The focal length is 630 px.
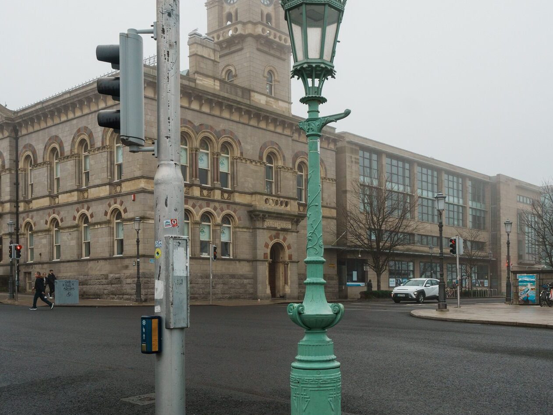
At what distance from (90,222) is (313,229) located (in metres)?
32.8

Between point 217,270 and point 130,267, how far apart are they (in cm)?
546

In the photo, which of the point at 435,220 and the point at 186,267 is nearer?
the point at 186,267

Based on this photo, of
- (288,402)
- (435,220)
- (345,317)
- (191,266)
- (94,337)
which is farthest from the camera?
(435,220)

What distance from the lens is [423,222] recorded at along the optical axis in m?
63.0

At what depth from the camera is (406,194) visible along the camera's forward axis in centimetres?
5873

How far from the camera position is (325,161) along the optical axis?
48.3 m

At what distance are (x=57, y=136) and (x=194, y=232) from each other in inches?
420

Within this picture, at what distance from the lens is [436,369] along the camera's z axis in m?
10.2

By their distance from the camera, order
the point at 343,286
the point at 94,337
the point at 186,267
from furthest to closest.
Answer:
the point at 343,286 → the point at 94,337 → the point at 186,267

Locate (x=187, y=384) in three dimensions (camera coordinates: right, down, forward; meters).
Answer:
(-1.23, 2.47, 8.89)

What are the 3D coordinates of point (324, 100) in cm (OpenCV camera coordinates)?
(43, -96, 564)

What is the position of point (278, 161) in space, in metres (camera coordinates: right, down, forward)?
(0.17, -3.11, 42.81)

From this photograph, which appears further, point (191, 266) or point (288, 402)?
point (191, 266)

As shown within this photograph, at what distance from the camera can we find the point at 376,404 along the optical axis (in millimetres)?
7671

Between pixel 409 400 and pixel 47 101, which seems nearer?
pixel 409 400

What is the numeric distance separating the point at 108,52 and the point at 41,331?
1300 centimetres

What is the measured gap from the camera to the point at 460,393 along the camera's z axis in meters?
8.32

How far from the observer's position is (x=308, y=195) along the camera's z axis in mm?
5486

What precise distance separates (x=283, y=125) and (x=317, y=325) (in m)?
38.9

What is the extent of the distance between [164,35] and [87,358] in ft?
26.0

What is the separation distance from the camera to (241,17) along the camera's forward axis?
144 feet

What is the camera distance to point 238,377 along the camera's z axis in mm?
9388
